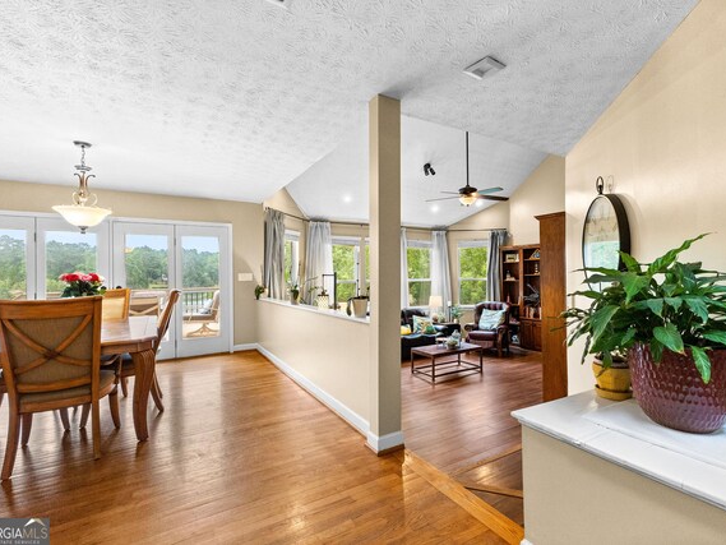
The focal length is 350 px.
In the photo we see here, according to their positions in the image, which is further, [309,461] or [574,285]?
[574,285]

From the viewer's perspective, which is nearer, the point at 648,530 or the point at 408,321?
the point at 648,530

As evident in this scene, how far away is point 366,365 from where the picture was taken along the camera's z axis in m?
2.68

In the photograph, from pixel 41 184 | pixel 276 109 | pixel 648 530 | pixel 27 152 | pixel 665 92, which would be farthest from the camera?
pixel 41 184

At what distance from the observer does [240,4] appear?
163 cm

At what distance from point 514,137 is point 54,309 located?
11.7 ft

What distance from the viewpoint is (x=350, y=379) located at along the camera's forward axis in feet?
9.66

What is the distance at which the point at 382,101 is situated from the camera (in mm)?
2449

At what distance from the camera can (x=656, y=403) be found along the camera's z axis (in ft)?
3.89

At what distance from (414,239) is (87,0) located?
695 cm

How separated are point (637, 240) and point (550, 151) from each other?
5.01ft

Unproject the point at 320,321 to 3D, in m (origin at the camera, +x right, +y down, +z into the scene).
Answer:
(-0.41, 0.48, 3.50)

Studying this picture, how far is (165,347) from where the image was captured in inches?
210

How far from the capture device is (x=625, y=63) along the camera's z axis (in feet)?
6.59

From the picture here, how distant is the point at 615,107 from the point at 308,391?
11.7 ft

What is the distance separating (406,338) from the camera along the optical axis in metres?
5.58

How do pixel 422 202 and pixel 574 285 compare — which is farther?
pixel 422 202

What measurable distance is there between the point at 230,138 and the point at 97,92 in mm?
998

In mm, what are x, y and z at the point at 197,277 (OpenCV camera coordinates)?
(-2515, 76, 5495)

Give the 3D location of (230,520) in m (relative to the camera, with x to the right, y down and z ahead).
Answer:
(-0.67, 1.25, 1.81)

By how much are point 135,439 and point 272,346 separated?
240 centimetres

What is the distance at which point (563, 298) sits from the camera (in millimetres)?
3018

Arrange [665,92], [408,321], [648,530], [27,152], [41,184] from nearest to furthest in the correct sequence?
[648,530] → [665,92] → [27,152] → [41,184] → [408,321]
